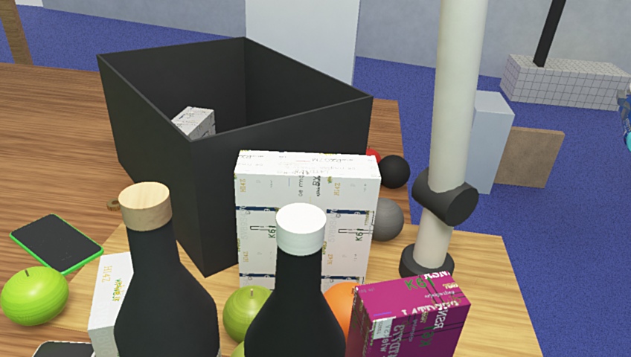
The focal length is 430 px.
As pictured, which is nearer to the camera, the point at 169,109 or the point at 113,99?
the point at 113,99

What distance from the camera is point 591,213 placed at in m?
2.059

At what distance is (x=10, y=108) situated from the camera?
3.527 ft

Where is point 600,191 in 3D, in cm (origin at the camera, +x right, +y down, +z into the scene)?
(146.9, 6.7, 223.3)

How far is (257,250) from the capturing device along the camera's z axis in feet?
1.852

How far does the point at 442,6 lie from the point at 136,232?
349 millimetres

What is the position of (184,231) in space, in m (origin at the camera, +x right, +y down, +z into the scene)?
(-0.192, 0.078, 0.637)

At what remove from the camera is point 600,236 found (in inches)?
75.16

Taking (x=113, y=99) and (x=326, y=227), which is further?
(x=113, y=99)

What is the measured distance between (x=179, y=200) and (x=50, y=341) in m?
0.226

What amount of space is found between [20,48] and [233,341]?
2285 millimetres

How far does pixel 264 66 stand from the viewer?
893 millimetres

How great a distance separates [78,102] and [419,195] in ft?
3.158

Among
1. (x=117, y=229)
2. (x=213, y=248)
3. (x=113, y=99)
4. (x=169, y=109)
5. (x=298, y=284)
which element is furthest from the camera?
(x=169, y=109)

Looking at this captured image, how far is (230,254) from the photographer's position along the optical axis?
63.3cm

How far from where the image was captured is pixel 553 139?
207.9 cm

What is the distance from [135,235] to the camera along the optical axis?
273 millimetres

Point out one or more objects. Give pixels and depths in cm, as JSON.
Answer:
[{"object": "phone", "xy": [56, 244], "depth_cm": 65.5}, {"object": "gear", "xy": [113, 204], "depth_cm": 74.6}, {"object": "box", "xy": [316, 186], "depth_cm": 51.3}, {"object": "ball", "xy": [394, 171], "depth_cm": 81.3}]
